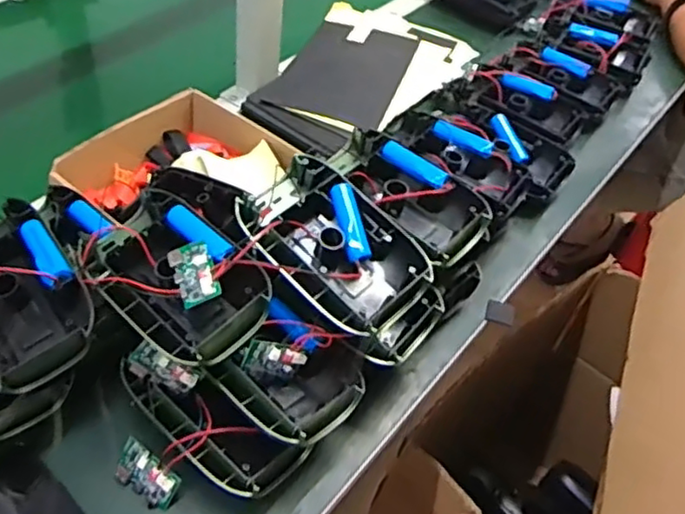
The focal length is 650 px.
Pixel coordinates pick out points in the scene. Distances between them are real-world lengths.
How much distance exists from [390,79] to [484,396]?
61.5 centimetres

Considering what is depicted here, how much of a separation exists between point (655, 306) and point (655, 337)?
0.049 metres

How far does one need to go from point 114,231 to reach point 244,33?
372 mm

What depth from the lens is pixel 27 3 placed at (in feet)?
3.275

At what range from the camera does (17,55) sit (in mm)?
1031

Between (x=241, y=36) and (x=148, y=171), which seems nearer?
(x=148, y=171)

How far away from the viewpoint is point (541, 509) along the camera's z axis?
122.5 centimetres

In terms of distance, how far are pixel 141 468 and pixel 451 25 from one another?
0.817 m

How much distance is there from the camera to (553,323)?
1.143 m

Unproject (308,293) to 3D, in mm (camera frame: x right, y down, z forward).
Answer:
(-28, 28, 510)

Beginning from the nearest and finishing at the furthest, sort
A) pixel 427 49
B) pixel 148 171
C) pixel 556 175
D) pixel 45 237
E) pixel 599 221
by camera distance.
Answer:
pixel 45 237 < pixel 148 171 < pixel 556 175 < pixel 427 49 < pixel 599 221

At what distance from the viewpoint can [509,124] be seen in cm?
79.5

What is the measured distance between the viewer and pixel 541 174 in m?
0.777

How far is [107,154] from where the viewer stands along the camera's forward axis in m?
0.670

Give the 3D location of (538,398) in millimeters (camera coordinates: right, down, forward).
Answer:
(346, 252, 1197)

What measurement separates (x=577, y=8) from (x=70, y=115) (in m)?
0.810

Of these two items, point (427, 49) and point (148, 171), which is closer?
point (148, 171)

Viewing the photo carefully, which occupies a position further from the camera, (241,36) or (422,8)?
(422,8)

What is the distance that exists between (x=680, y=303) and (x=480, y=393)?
59.1 centimetres

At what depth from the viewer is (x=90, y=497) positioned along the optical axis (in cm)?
48.6

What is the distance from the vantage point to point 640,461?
1.875 ft

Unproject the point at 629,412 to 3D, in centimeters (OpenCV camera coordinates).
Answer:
(26.4, 14.4, 63.1)

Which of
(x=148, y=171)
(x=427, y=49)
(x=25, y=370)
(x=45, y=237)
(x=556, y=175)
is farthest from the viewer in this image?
(x=427, y=49)
